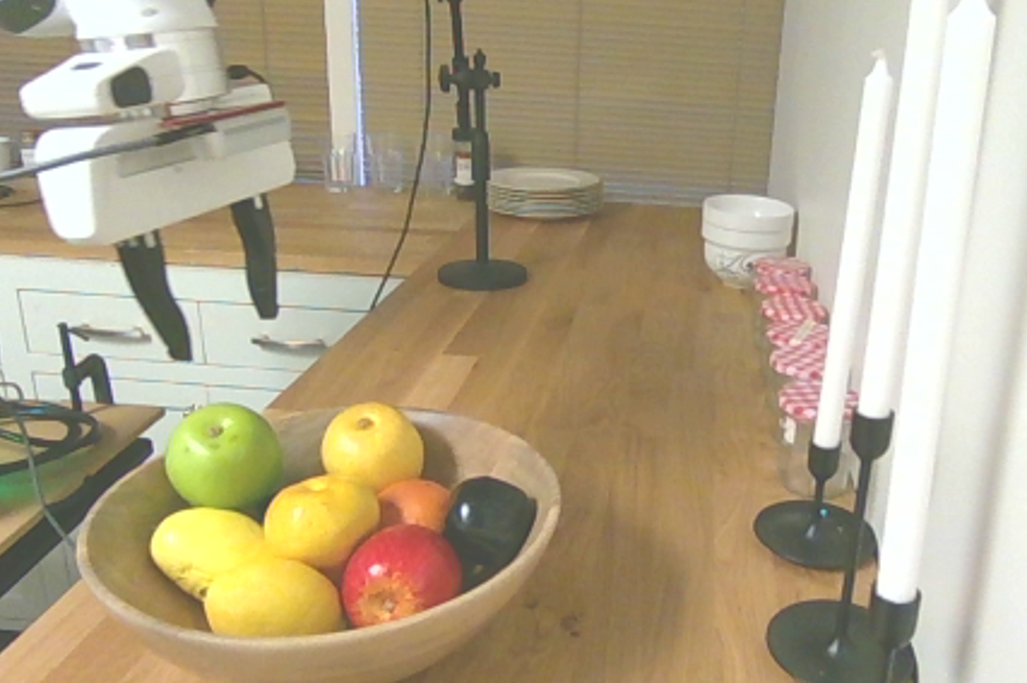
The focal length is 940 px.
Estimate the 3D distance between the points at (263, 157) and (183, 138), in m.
0.074
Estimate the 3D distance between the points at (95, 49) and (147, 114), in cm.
5.3
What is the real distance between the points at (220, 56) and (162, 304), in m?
0.175
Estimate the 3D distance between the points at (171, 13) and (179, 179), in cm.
10.9
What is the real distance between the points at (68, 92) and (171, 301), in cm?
15.2
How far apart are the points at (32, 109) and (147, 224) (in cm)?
9.4
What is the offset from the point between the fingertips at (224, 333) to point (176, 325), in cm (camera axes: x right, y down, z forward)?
-1.0, -0.6, -5.5
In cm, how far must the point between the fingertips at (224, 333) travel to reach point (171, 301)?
6.5
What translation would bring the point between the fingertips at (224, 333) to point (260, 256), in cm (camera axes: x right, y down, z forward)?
2.0, -6.0, 1.8
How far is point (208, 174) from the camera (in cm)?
66.9
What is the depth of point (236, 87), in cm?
71.0
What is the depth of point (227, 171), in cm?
68.6
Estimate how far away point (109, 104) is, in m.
0.577
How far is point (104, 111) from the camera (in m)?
0.575
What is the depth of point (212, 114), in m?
0.655
